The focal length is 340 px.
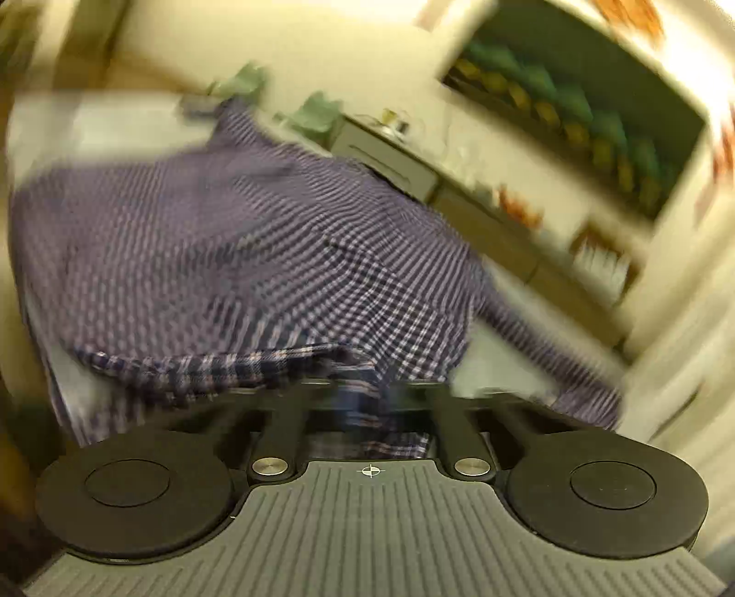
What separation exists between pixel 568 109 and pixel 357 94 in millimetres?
1226

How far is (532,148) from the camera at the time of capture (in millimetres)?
1569

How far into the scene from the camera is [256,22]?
1.858 meters

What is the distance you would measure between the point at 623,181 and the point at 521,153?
585 mm

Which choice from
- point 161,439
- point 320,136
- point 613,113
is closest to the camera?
point 161,439

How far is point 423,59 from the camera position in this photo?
1.598m

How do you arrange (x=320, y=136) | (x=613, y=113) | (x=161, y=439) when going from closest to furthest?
1. (x=161, y=439)
2. (x=613, y=113)
3. (x=320, y=136)

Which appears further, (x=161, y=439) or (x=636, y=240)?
(x=636, y=240)

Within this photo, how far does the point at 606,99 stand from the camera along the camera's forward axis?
48.49 inches

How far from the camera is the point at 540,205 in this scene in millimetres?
1659

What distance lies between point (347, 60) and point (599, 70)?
1.484 metres

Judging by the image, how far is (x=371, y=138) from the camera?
5.253 ft

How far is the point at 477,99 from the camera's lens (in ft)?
4.983

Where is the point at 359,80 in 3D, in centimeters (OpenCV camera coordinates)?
(-9.2, -134.4, 177.9)

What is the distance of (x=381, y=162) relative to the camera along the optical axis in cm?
164.1

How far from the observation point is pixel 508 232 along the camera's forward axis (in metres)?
1.466

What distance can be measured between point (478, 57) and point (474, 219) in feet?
3.026

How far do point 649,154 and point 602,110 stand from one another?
343 millimetres

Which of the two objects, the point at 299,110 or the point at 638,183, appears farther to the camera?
the point at 299,110

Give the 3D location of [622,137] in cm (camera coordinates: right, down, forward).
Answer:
(128.3, -84.1, 127.0)

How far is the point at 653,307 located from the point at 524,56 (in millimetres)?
1592

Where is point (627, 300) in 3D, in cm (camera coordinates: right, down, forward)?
(148.0, -0.2, 160.1)

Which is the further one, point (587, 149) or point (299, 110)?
point (299, 110)
